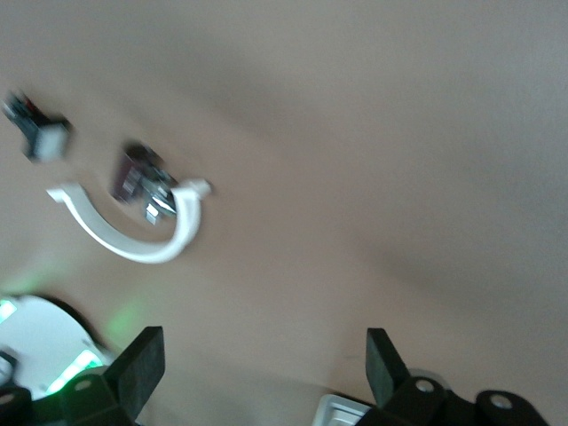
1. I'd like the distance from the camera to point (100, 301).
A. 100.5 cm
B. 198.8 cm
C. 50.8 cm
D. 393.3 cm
C
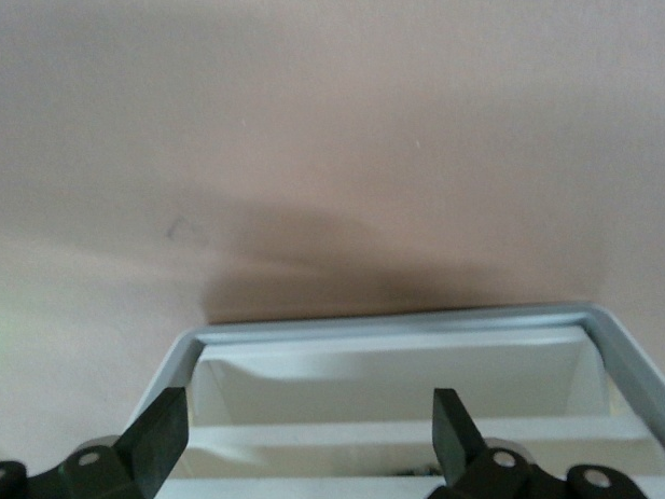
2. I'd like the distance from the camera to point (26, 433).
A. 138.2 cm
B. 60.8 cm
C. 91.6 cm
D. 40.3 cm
D
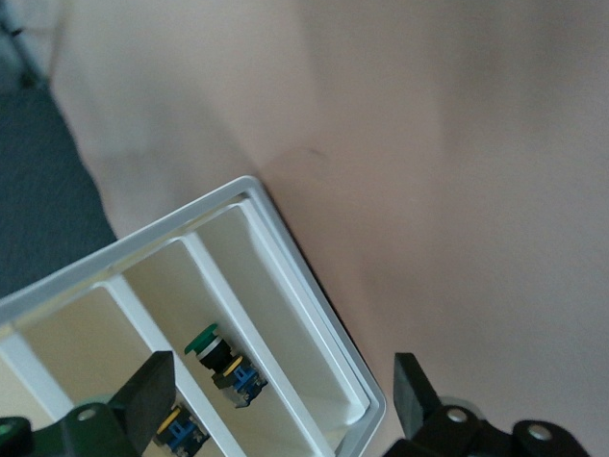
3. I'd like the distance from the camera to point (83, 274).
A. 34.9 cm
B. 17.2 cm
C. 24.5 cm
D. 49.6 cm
C
